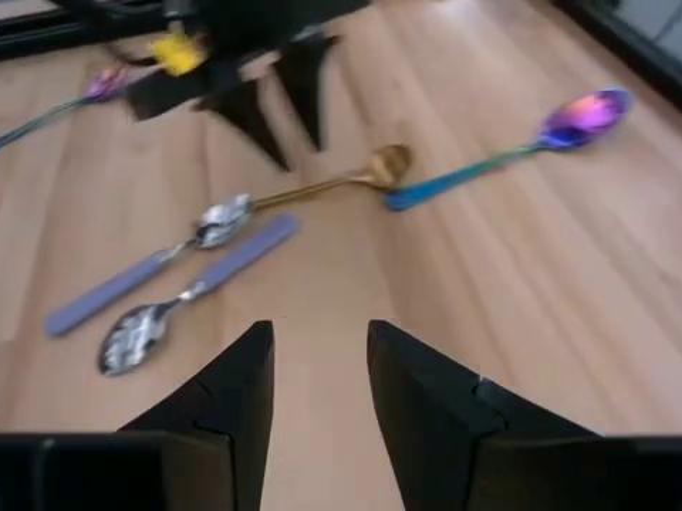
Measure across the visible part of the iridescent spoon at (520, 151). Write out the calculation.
True size ≈ 19.4 cm
Opposite edges: (405, 209), (630, 97)
Apparent size = sqrt((630 - 405)^2 + (209 - 97)^2) = 251 px
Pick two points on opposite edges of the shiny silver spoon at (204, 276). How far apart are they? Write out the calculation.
True size ≈ 16.1 cm
Opposite edges: (99, 366), (278, 215)
Apparent size = sqrt((278 - 99)^2 + (366 - 215)^2) = 234 px
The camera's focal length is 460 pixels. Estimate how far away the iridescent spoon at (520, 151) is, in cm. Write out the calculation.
Depth = focal length * true size / apparent size = 460 * 19.4 / 251 = 35.6 cm
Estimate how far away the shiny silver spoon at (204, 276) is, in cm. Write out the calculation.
Depth = focal length * true size / apparent size = 460 * 16.1 / 234 = 31.6 cm
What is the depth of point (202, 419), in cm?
6.1
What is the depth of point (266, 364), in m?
0.08
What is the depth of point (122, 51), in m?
0.54
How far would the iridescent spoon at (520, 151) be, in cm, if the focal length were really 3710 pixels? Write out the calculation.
Depth = focal length * true size / apparent size = 3710 * 19.4 / 251 = 286.7 cm
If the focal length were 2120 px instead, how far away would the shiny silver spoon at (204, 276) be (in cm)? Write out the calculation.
Depth = focal length * true size / apparent size = 2120 * 16.1 / 234 = 145.9 cm
